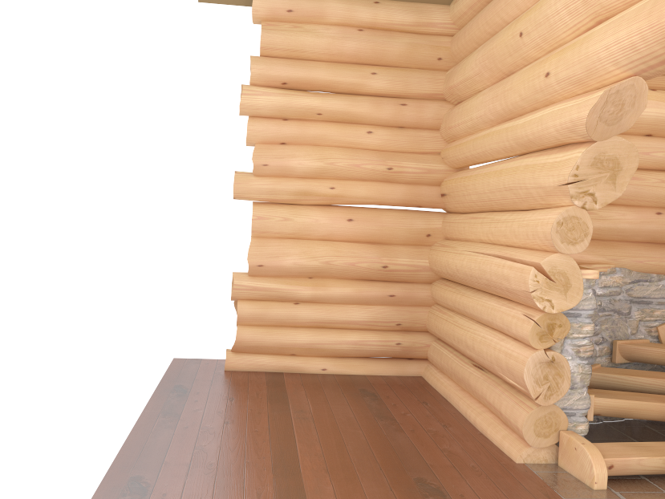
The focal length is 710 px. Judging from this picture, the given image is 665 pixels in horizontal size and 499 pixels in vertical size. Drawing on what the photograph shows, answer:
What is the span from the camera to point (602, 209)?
6721mm

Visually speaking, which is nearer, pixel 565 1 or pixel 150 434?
pixel 565 1

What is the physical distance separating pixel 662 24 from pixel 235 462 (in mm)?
3955

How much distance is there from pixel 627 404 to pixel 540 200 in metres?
1.78

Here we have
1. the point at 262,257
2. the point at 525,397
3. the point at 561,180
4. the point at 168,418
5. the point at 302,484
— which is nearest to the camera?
the point at 302,484

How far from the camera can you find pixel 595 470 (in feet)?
16.3

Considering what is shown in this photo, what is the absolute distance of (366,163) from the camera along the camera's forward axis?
8235mm

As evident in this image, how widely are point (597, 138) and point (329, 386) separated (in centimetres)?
412

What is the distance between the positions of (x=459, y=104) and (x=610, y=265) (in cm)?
239

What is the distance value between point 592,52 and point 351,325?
15.3 ft

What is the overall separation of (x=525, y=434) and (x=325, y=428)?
170 cm

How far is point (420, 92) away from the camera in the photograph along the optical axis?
8.27 meters

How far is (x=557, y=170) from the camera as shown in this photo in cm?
523

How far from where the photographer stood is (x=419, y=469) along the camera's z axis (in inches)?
205

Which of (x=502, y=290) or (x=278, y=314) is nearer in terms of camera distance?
(x=502, y=290)

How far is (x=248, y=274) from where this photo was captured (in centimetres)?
822

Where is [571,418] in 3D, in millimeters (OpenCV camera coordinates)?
(1862, 1315, 5533)

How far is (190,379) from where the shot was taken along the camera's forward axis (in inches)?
304

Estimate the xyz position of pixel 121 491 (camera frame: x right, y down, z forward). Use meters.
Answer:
(-1.34, 1.53, 4.55)

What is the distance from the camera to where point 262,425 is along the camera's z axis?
20.1 feet

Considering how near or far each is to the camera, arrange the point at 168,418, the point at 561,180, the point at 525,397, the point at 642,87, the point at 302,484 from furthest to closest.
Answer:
the point at 168,418, the point at 525,397, the point at 561,180, the point at 302,484, the point at 642,87

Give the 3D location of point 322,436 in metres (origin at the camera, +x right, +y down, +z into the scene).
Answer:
(-0.09, 1.54, 5.92)

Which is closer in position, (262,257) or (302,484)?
(302,484)
